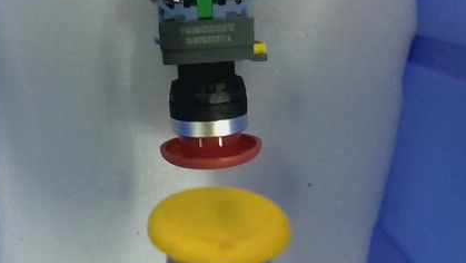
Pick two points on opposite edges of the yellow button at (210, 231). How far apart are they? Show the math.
Physical size ≈ 4.0 cm
Opposite edges: (148, 231), (290, 231)
Size in pixels = 290 - 148 = 142 px
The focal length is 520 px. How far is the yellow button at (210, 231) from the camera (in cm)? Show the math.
Depth = focal length × physical size / size in pixels = 520 × 4.0 / 142 = 14.6 cm
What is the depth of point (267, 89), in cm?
21.2
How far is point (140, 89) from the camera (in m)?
0.212
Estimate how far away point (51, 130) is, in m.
0.216
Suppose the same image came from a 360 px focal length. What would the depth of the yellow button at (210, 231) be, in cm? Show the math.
Depth = focal length × physical size / size in pixels = 360 × 4.0 / 142 = 10.1 cm
